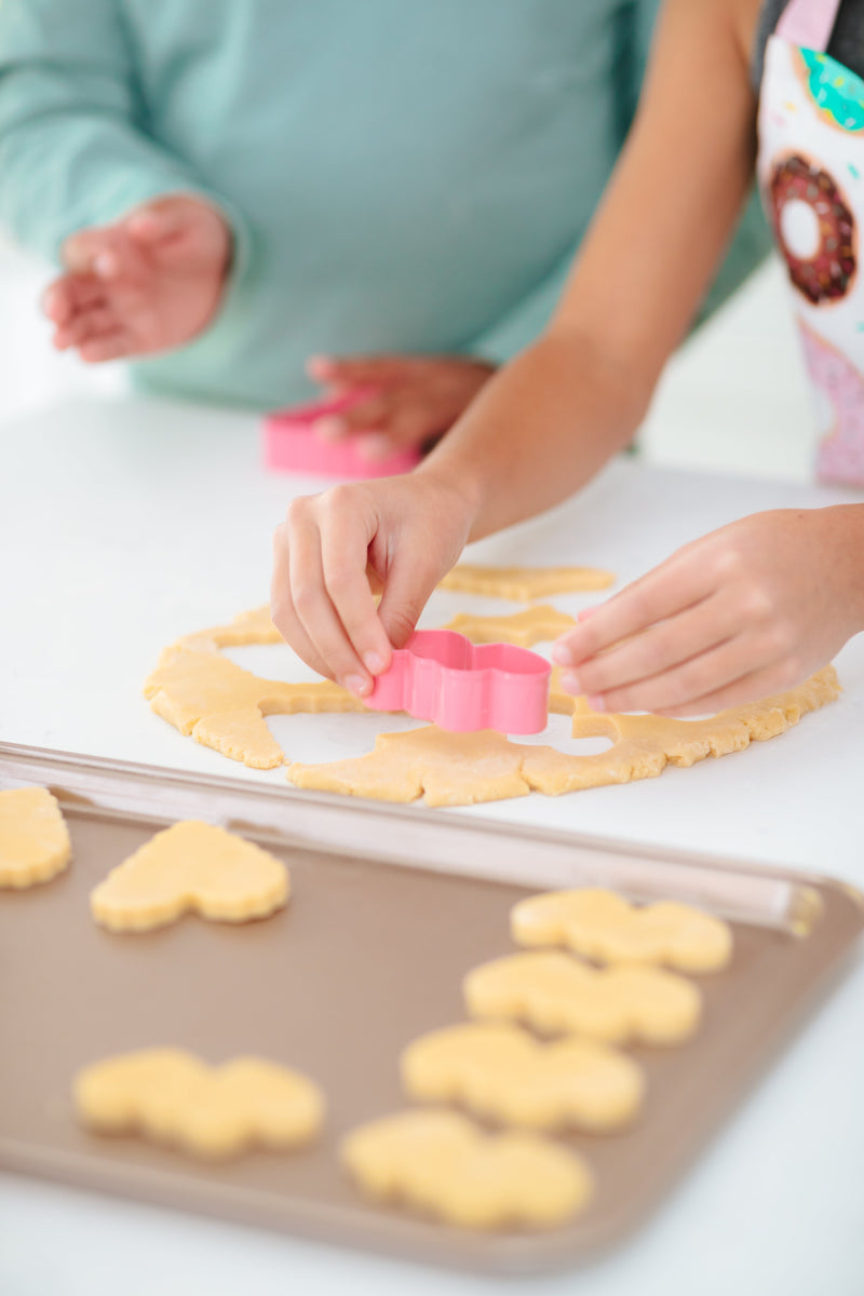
Checking: how far is the heart-shaped raw cookie seen at <189, 881> from my camera right now? Reply in plain English.
Answer: 75.6 cm or so.
Is pixel <656, 526> nearer the camera than the pink cookie cutter seen at <466, 685> is? Answer yes or no.
Answer: No.
If I drew a straight line from the heart-shaped raw cookie seen at <189, 881> to the pink cookie cutter seen at <466, 685>, how long would it be? Reply in plain English.
Answer: It comes to 15.4 cm.
Tell me which of pixel <806, 1075> and pixel <224, 746> is more distant from the lens. Reply in plain English.
Answer: Pixel <224, 746> is the farther one.
Range to pixel <183, 716>? Reply in plain English.
Answer: I'd say 89.3 cm.
Any idea how far pixel <656, 526> is from pixel <224, 746>? Reply in plain English.
Answer: Looks like 34.7 cm.
